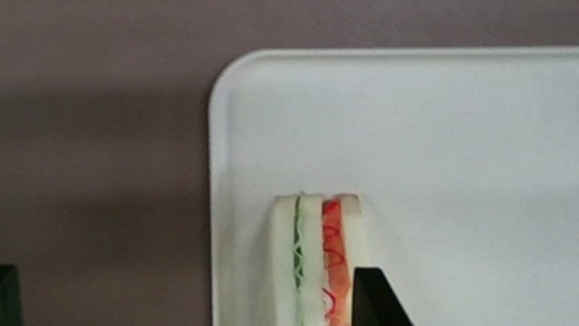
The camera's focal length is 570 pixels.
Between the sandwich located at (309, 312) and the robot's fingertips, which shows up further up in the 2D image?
The robot's fingertips
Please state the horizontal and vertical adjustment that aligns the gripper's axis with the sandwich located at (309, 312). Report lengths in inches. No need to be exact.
2 in to the right / 3 in down
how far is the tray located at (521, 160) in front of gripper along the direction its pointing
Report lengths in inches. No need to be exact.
About 6 in
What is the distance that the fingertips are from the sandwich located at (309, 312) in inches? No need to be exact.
About 6 in
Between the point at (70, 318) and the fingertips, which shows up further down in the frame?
The point at (70, 318)
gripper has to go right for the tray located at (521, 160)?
Yes
